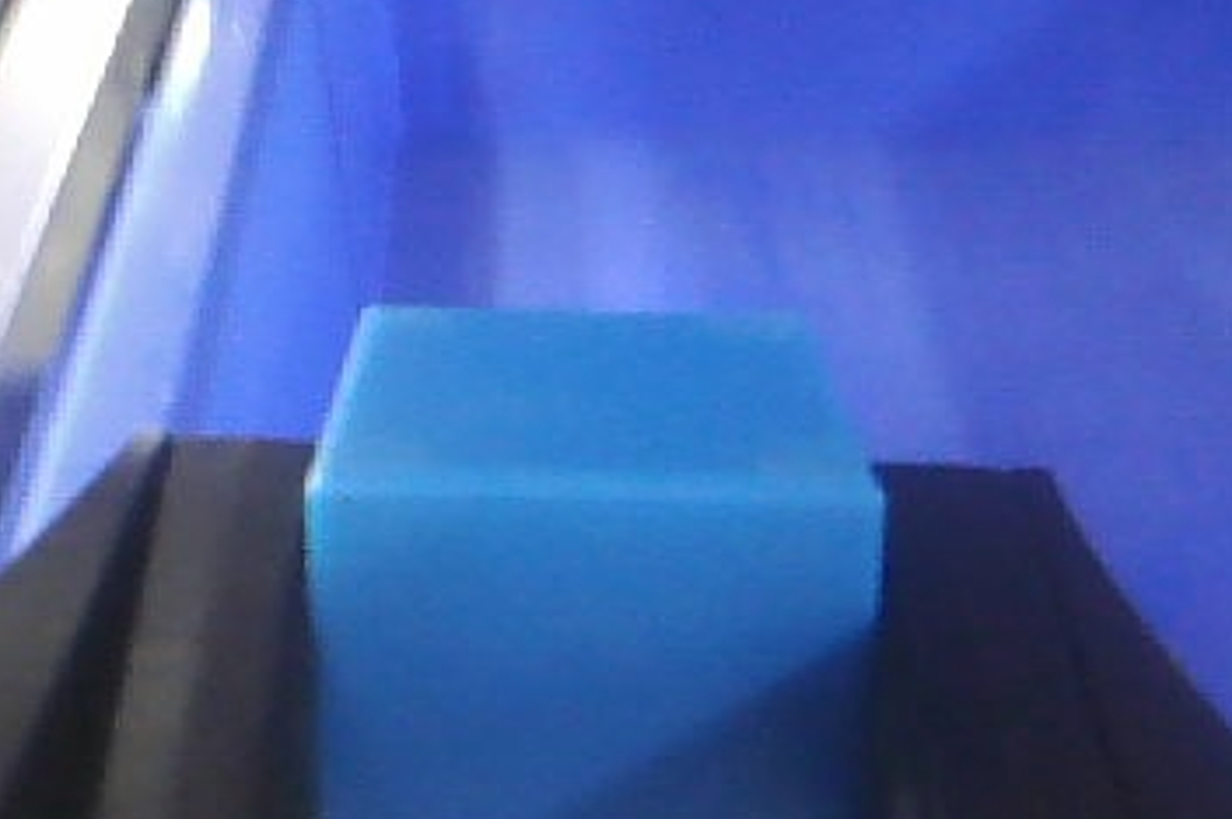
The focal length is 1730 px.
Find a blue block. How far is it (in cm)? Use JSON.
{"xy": [593, 645], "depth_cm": 10.2}
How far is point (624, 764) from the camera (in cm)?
10.5
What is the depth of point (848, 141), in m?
0.595
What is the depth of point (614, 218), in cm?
56.5
